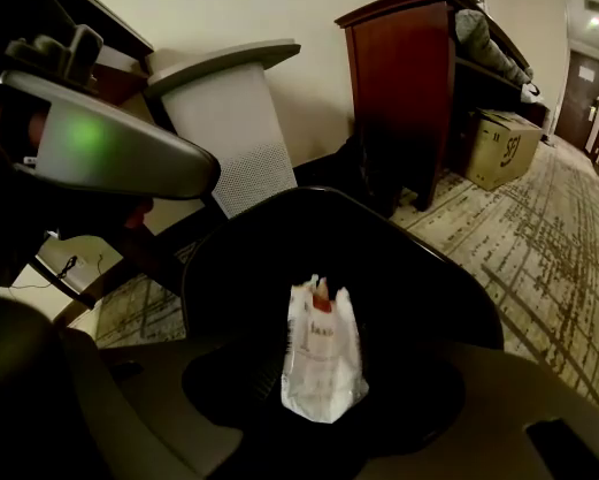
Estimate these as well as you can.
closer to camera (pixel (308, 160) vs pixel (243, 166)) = pixel (243, 166)
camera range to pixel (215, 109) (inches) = 12.2
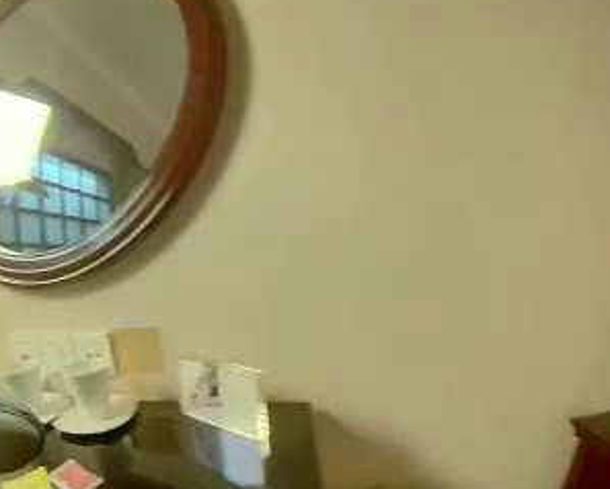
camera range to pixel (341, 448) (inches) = 20.8
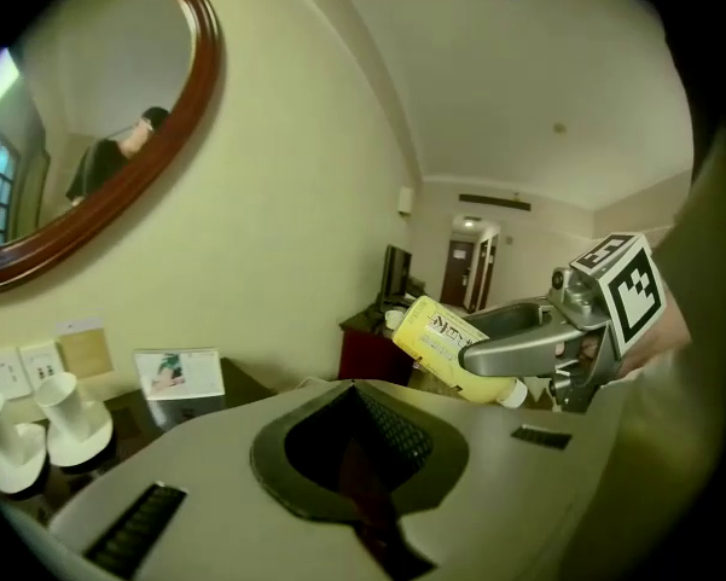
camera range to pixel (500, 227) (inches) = 118.4
